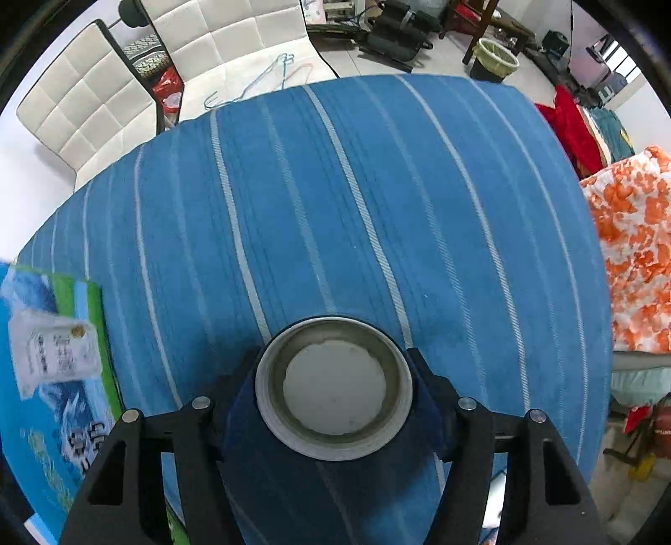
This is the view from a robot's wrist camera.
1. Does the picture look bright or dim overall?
Bright and well lit
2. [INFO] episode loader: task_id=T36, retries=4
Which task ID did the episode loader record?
T36
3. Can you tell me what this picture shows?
A wide-angle view looks down past black gripper jaws at a round metallic object on a blue striped cloth, with white chairs and household items around it.
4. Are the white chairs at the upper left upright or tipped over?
The white chairs are standing upright.
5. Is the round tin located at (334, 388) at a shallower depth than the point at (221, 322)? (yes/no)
yes
